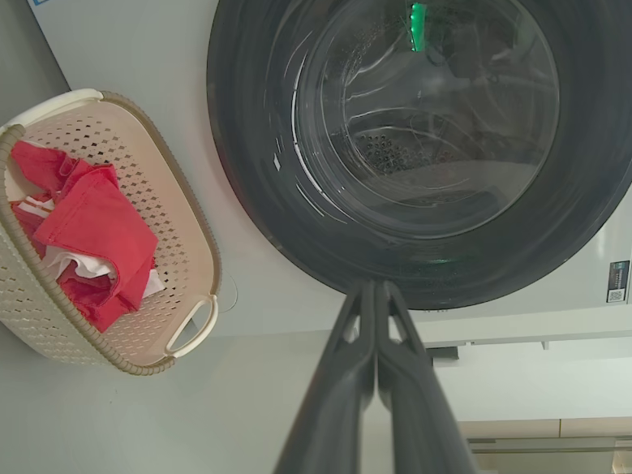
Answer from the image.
How far is pixel (158, 325) located from pixel (132, 262)? Give it in cm. Roughly is fine. 8 cm
In this picture, how far from the camera is pixel (132, 262)? Give it in cm. Roughly is fine. 37 cm
So how far is pixel (20, 171) from pixel (114, 243)? Give it in cm. Roughly is fine. 9 cm
Work out which of pixel (115, 234) and pixel (158, 325) is closer to the camera. pixel (115, 234)
Range to pixel (414, 19)? Give it in cm. Roughly is fine. 37 cm
Distance of pixel (114, 243) from camera < 70 cm? (Y/N) Y
